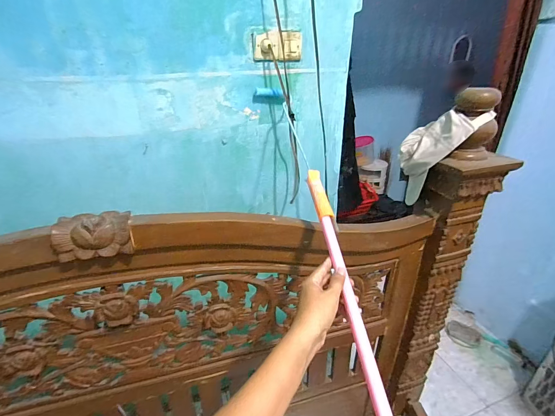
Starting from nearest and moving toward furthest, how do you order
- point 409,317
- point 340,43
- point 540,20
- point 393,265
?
point 393,265
point 409,317
point 340,43
point 540,20

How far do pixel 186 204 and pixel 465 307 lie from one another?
2038 mm

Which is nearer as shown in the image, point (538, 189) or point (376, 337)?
point (376, 337)

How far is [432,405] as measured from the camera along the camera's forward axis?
153.7 centimetres

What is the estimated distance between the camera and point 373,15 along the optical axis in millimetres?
2211

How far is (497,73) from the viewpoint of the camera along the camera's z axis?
1.51 metres

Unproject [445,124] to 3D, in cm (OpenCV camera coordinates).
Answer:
(38.4, -19.2, 68.5)

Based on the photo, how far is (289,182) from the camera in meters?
1.17

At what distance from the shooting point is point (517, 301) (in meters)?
1.77

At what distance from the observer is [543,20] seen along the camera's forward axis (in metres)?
1.37

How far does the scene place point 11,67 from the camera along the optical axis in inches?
30.91

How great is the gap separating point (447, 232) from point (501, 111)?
1.28 m

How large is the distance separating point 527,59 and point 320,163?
128.2cm

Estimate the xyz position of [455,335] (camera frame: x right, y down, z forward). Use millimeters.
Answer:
(1106, 794, 1859)

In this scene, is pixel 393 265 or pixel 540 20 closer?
pixel 393 265

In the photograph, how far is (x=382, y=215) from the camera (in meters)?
2.34

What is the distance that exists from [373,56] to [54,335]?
257.7cm

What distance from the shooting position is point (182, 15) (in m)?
0.83

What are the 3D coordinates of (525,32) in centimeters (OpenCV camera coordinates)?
(115.2, -81.3, 138.7)

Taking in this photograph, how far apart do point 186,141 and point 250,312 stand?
1.938ft

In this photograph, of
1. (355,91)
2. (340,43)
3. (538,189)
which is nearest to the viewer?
(340,43)

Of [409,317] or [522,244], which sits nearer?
[409,317]

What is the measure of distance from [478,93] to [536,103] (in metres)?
1.27
